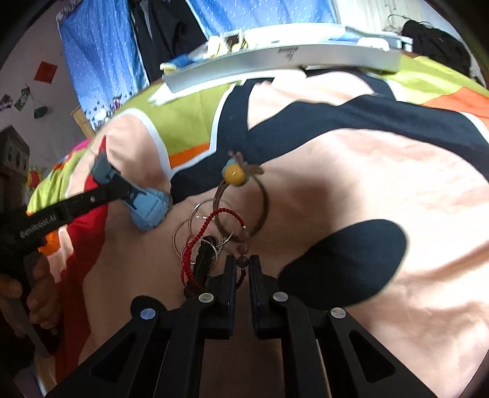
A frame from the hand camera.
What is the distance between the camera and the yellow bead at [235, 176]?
Seen from the camera, the yellow bead at [235, 176] lies at a depth of 15.7 cm.
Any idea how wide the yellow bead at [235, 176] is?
The width of the yellow bead at [235, 176] is 1.9 cm.
